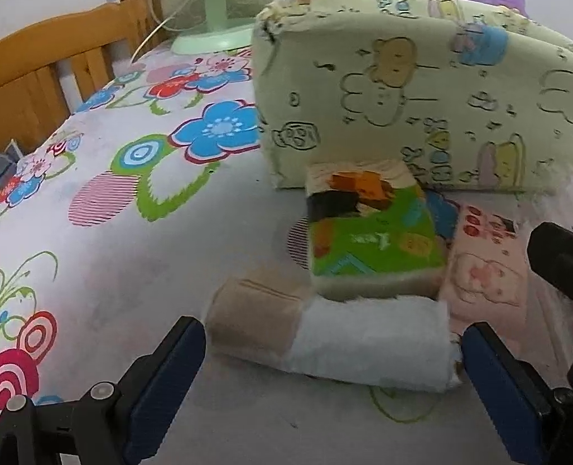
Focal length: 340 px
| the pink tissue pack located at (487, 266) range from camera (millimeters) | 130 |
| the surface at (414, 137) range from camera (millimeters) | 159 |
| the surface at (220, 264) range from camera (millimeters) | 164 |
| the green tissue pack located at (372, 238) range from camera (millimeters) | 135 |
